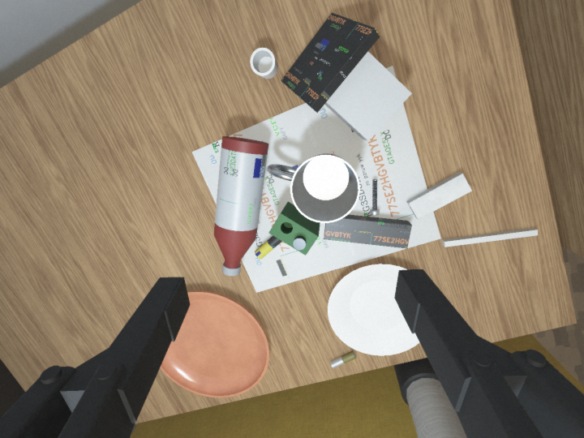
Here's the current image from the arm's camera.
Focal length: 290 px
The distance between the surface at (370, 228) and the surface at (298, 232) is 11.9 centimetres.
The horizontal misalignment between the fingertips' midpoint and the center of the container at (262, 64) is 17.6 centimetres.
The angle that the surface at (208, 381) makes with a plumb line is 62 degrees.
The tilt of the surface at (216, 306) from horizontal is 0 degrees.
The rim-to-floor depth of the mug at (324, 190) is 10.0 centimetres.
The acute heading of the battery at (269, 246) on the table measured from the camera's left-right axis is 43 degrees.
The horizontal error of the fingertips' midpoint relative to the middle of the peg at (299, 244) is 9.1 centimetres.
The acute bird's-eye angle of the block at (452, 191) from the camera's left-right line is 34 degrees.
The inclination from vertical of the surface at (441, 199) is 90 degrees.
